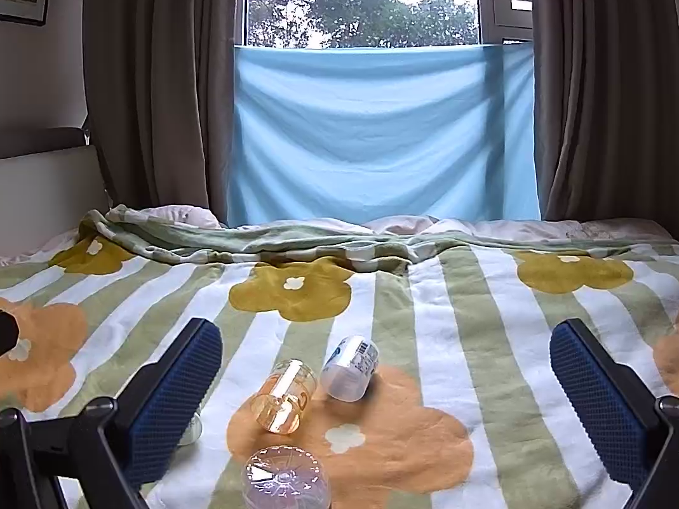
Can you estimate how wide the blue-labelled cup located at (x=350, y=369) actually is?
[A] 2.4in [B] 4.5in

A

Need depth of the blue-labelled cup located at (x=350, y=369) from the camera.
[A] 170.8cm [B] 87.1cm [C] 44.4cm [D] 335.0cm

C

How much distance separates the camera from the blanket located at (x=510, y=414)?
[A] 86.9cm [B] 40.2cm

B

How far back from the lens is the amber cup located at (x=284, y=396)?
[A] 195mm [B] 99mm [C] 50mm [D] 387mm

D

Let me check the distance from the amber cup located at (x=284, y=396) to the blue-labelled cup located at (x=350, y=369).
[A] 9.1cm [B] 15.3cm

A

